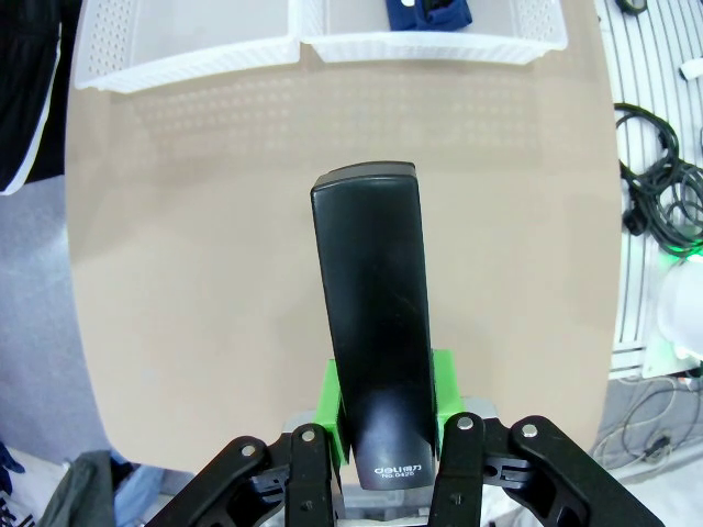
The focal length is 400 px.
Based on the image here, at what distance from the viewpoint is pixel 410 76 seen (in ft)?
1.089

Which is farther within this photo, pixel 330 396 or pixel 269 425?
pixel 269 425

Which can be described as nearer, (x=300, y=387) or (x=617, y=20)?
(x=300, y=387)

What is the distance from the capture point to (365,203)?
9.7 centimetres

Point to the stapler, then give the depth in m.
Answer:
(371, 318), 0.107 m

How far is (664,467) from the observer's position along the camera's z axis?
121.4 cm

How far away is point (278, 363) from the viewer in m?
0.380

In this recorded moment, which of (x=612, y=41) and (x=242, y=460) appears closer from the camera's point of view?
(x=242, y=460)

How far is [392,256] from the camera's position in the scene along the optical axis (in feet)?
0.331

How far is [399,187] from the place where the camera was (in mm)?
95

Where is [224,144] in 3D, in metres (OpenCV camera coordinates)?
(-0.120, -0.118, 0.350)

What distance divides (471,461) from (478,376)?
0.304 m

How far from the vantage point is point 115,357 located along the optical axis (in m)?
0.391

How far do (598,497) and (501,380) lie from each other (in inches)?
12.66

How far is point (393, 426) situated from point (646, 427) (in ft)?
5.811

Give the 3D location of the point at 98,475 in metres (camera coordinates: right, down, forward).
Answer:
(-1.030, 0.838, 1.226)

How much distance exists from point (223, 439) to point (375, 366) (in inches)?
14.23

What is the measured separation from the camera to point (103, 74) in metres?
0.304
